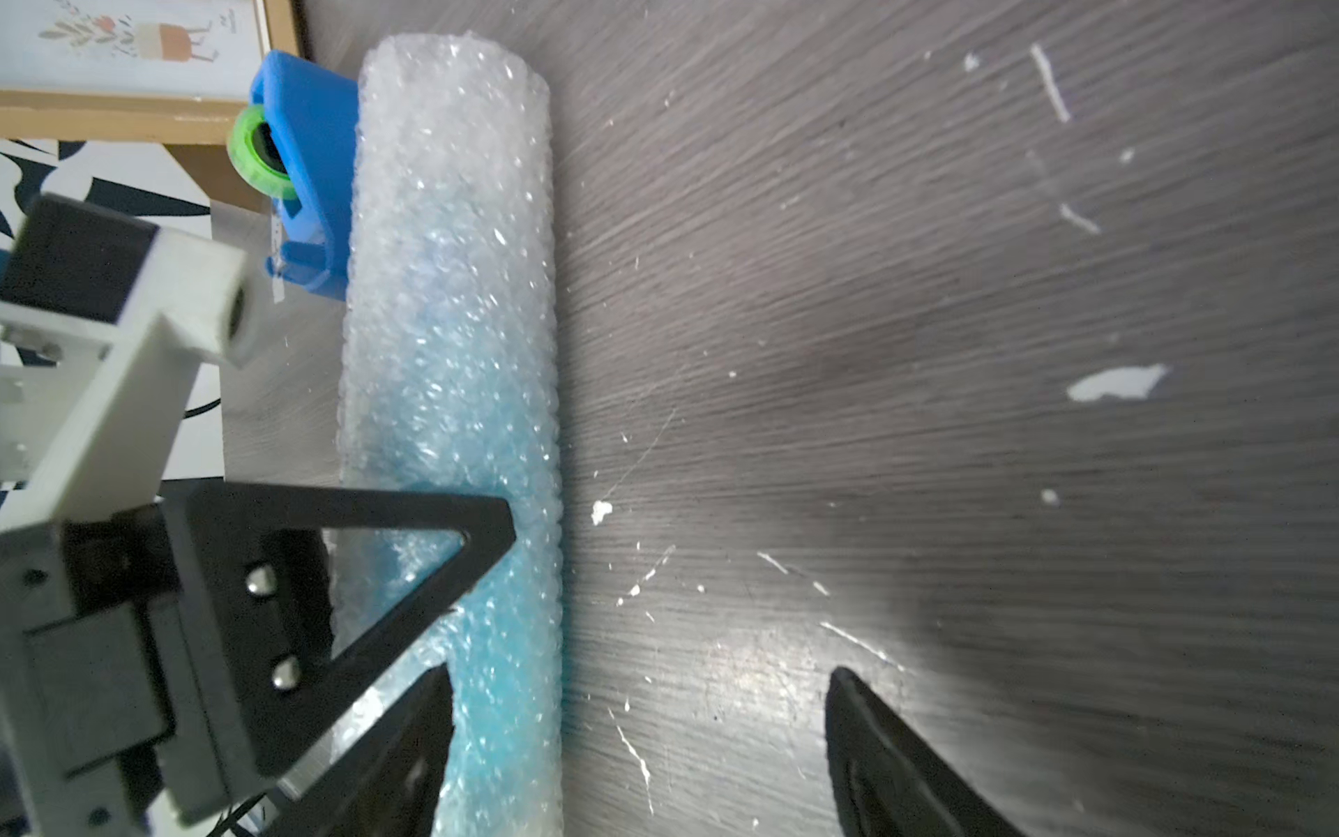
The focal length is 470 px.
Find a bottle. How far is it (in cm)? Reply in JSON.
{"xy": [500, 653], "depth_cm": 15.2}
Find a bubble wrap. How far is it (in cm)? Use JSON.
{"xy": [450, 253], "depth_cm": 15.7}
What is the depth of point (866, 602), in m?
0.115
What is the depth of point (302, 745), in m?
0.113
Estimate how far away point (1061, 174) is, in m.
0.091
